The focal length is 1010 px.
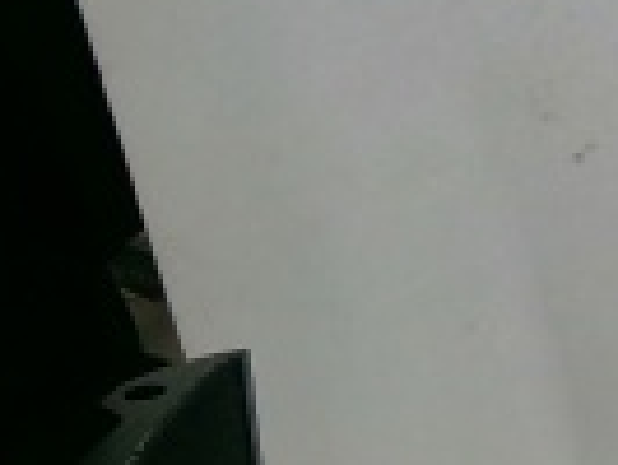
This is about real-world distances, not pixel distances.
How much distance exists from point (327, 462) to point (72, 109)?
0.199m

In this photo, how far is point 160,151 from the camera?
309 mm

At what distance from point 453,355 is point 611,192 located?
0.063 m

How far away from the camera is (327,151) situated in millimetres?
297

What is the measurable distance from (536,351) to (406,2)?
0.352 ft

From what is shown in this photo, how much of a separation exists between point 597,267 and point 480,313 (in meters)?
0.035

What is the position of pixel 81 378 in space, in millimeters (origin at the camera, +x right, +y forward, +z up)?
(-80, 399, -55)

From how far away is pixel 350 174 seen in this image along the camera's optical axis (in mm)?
294

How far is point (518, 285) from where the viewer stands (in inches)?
10.83

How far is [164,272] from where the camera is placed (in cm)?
30.2

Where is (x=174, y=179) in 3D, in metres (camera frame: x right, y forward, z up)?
(-0.036, 0.307, 0.014)

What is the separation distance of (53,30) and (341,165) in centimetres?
17.1

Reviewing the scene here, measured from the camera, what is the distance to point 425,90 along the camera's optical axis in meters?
0.293

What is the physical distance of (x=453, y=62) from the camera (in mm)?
293

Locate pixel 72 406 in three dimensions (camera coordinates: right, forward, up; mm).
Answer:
(-83, 395, -64)

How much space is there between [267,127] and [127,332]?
0.136 meters

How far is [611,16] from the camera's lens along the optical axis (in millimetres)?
284

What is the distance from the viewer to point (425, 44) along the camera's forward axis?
0.296m
